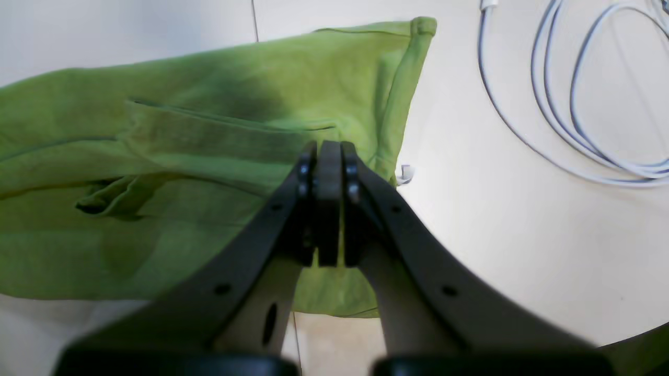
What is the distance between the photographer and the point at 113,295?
180mm

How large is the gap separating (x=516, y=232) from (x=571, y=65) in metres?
0.128

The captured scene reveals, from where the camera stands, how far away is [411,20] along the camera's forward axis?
0.646 ft

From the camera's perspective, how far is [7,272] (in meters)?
0.173

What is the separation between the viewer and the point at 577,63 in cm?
20.5

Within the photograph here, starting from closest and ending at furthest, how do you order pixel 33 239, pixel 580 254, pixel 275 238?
pixel 275 238
pixel 33 239
pixel 580 254

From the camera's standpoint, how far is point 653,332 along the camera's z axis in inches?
8.85

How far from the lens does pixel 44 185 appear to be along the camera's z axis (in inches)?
6.68

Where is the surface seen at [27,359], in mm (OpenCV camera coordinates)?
(-230, 128, 208)

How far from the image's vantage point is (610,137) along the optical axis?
210mm

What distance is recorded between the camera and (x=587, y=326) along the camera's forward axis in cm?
22.3

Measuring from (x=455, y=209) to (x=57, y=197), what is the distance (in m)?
0.262

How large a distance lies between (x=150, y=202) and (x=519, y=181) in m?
0.255

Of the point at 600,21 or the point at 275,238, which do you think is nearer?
the point at 275,238

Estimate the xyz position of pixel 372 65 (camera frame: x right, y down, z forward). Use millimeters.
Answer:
(24, -78, 181)

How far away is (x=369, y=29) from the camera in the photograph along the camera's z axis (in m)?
0.181

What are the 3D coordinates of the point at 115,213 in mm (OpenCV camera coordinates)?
(-135, 16, 176)

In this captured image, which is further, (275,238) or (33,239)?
(33,239)

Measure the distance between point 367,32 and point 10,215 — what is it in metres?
0.248

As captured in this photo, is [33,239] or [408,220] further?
[33,239]

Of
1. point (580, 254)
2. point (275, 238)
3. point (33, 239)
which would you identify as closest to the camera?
point (275, 238)

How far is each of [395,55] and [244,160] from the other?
115mm

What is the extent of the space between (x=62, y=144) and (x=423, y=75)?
0.231m
